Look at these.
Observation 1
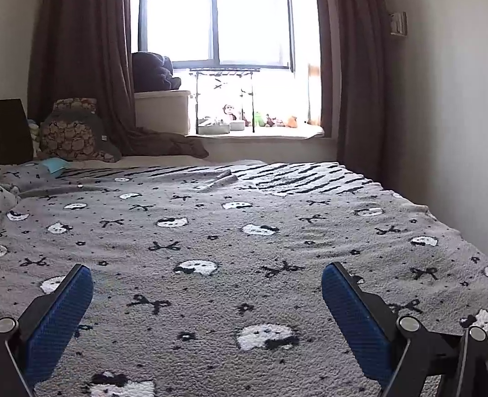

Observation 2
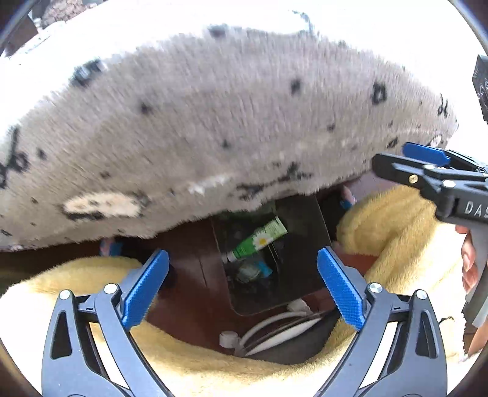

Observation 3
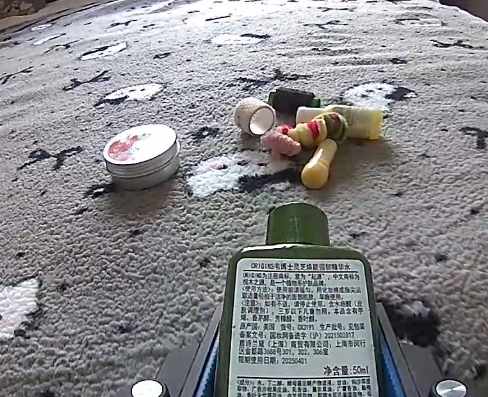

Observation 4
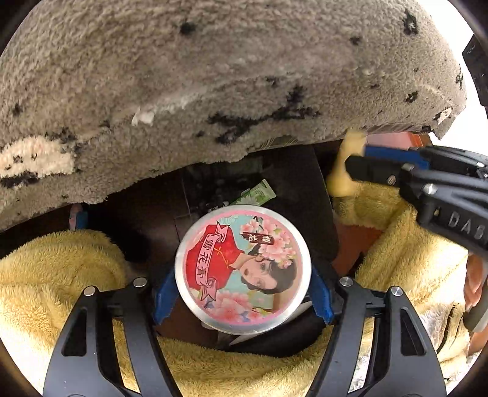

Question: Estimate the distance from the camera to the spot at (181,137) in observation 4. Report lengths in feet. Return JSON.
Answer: {"value_ft": 0.4}

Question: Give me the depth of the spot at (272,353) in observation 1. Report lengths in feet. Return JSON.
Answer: {"value_ft": 1.2}

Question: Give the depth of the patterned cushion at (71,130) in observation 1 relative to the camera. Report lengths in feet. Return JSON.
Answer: {"value_ft": 4.8}

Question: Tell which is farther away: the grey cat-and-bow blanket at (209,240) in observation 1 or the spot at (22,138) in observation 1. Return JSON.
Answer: {"value": "spot at (22,138) in observation 1"}

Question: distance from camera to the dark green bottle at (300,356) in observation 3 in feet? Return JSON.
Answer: {"value_ft": 0.3}

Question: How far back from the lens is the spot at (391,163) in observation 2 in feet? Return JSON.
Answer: {"value_ft": 0.3}

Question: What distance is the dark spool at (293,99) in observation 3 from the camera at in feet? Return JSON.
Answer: {"value_ft": 1.3}

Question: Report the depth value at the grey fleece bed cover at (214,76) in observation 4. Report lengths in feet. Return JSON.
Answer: {"value_ft": 0.3}

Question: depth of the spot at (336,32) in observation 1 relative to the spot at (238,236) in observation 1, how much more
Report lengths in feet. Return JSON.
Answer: {"value_ft": 3.0}

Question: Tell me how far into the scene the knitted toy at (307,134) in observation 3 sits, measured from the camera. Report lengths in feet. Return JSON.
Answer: {"value_ft": 1.1}

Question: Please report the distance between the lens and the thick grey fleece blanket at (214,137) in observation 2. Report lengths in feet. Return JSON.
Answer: {"value_ft": 0.4}

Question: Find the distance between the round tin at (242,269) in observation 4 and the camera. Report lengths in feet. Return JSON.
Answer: {"value_ft": 0.3}

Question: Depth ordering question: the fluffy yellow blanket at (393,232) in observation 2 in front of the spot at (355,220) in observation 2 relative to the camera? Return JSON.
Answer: {"value": true}

